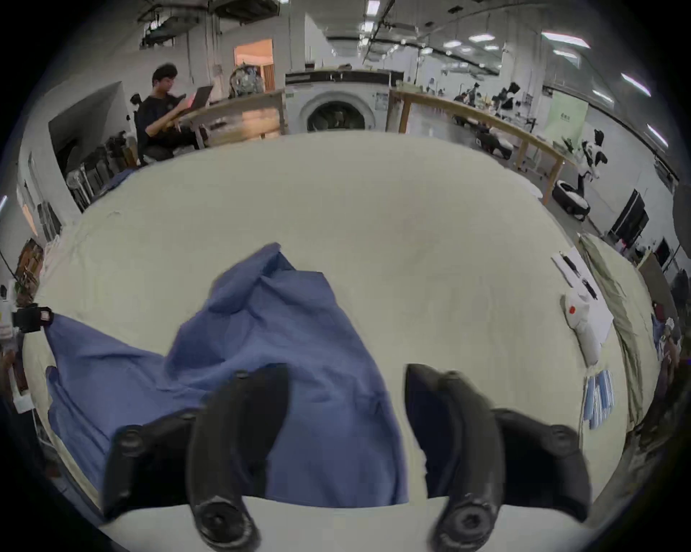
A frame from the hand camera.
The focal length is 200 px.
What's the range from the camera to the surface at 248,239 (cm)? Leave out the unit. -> 27
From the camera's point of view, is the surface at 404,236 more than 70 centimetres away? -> no
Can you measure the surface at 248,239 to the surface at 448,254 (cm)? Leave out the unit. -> 28
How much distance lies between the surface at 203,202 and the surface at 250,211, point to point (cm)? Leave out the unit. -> 14
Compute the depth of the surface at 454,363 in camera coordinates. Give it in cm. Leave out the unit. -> 17
